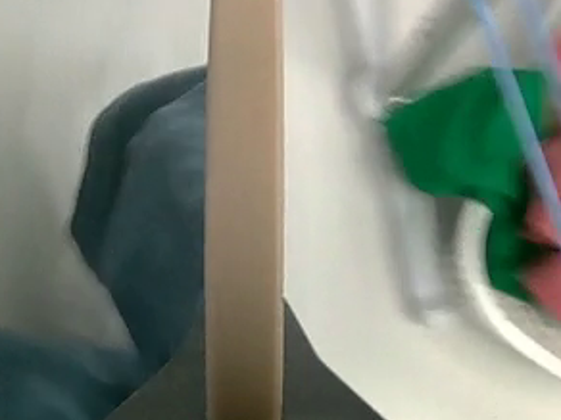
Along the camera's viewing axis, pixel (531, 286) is 22.5 in out.
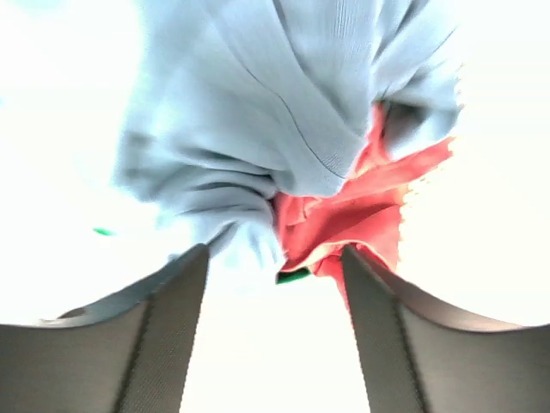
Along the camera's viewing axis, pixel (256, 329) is 13.6 in out.
